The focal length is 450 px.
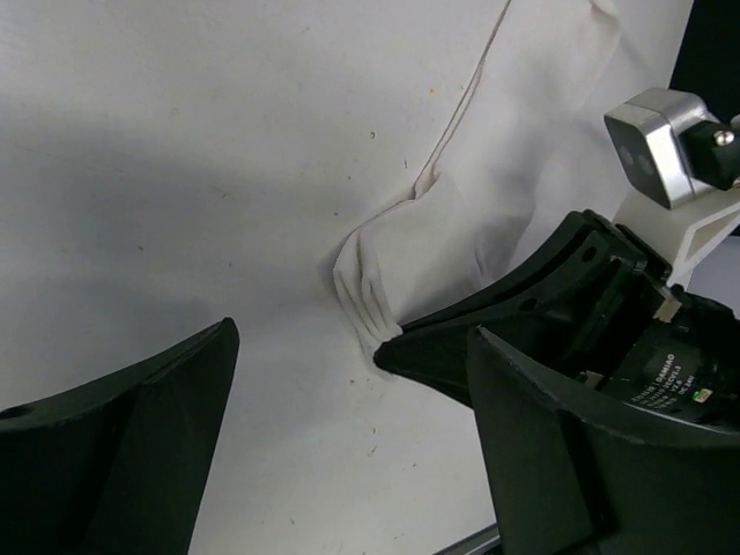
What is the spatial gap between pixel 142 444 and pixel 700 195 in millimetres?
211

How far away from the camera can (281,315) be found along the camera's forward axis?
20.4cm

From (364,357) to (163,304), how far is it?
0.112 m

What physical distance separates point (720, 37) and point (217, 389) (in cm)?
47.8

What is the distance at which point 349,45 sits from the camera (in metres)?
0.190

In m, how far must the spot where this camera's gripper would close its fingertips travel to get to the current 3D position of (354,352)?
0.092

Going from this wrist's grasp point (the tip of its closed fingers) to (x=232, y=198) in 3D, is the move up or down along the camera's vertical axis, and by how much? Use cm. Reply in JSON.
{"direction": "up", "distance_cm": 5.0}

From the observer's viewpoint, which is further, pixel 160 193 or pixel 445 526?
pixel 445 526

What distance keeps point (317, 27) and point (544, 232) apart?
223 millimetres

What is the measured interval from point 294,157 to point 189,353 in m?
0.103

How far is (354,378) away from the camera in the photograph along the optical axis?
0.245 metres

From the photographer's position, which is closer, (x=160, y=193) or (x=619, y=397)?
(x=160, y=193)

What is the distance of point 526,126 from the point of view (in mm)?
282

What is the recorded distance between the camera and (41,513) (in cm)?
6.4

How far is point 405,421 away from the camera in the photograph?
0.934ft

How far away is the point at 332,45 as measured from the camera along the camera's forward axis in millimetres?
185

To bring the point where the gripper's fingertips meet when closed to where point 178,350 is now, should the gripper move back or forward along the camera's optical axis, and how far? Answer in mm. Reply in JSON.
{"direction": "back", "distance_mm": 35}

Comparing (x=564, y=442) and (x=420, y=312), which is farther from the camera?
(x=420, y=312)

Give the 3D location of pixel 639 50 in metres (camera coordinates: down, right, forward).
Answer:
(-0.180, 0.213, 0.350)

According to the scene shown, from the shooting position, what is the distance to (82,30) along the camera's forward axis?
0.434 ft

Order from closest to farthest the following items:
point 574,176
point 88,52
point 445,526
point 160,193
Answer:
1. point 88,52
2. point 160,193
3. point 574,176
4. point 445,526

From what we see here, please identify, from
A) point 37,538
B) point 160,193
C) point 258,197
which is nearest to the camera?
point 37,538

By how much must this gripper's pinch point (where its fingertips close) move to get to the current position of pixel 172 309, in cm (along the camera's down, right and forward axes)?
(-0.7, -6.8, 2.2)

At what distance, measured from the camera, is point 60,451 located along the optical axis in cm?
6.5

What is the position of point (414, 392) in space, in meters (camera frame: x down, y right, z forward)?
(0.070, 0.029, 0.283)

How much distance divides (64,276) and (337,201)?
0.361 ft

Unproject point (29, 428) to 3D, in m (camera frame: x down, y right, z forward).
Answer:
(0.020, -0.047, 0.062)
